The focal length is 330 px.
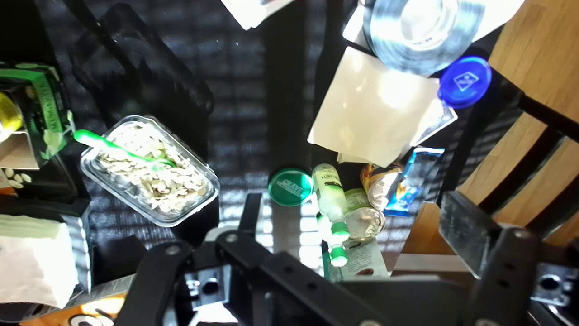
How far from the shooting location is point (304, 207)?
26.65 inches

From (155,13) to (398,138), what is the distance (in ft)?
1.40

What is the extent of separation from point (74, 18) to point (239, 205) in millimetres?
401

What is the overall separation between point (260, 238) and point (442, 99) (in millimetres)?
439

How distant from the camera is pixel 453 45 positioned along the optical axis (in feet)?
1.70

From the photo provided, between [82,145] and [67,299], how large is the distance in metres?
0.33

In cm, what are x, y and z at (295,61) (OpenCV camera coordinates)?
(0.5, -16.5, 52.6)

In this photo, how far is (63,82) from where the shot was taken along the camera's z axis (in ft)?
1.66

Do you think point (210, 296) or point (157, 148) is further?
point (157, 148)

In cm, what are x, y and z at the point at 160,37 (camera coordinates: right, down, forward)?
(-19.4, -18.8, 48.8)

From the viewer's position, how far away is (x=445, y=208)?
6.22 inches

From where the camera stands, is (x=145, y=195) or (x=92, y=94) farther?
(x=145, y=195)

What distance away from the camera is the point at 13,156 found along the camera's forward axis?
455 millimetres

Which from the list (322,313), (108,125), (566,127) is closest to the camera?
(322,313)

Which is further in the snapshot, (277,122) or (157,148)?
(277,122)

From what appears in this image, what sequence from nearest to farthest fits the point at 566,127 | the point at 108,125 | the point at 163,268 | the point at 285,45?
the point at 163,268, the point at 285,45, the point at 108,125, the point at 566,127

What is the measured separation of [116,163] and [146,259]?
49.2 cm

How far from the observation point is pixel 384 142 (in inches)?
22.86

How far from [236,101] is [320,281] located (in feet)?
1.62

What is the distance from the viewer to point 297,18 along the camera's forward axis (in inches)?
19.44

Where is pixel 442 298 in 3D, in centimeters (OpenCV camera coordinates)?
(4.0, 3.5, 8.8)

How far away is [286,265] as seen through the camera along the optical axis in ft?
0.30

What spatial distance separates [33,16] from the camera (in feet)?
1.50
